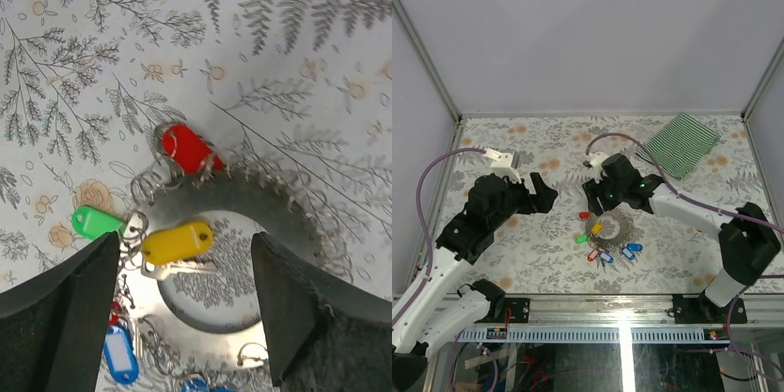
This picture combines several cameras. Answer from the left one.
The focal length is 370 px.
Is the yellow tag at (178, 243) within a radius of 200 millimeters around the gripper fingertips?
Yep
